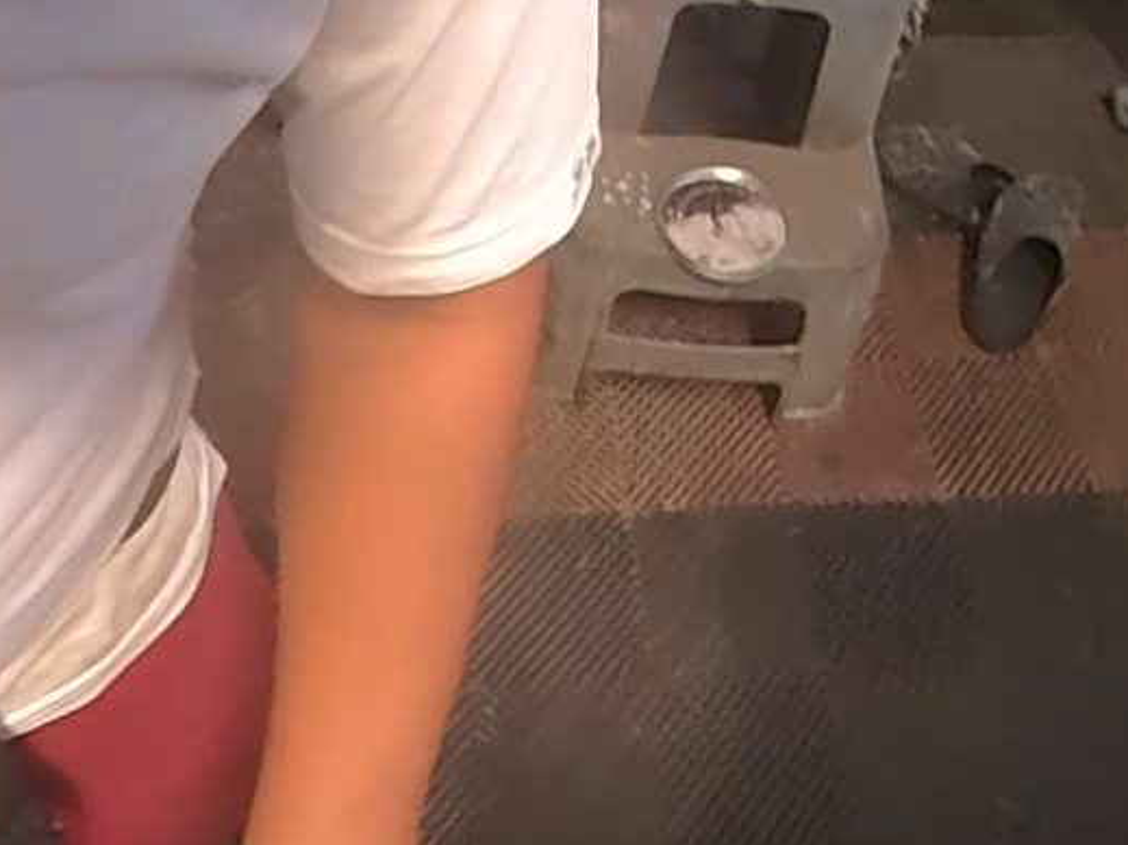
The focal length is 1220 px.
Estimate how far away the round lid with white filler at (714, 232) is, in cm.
139.7
